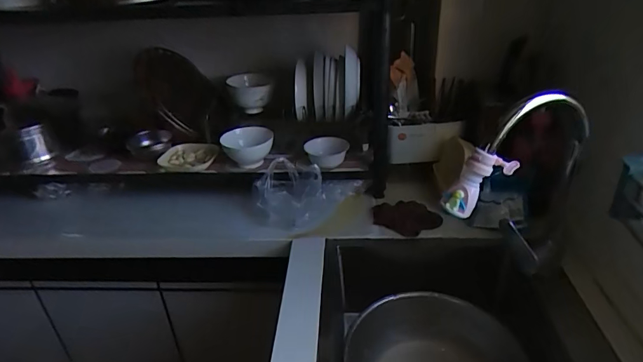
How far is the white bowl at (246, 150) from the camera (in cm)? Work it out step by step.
Opposite edges: (219, 140), (273, 140)
Physical size ≈ 13.5 cm
Size in pixels = 273 − 219 = 54 px
Focal length ≈ 420 px
Depth = focal length × physical size ÷ size in pixels = 420 × 13.5 ÷ 54 = 105.0 cm
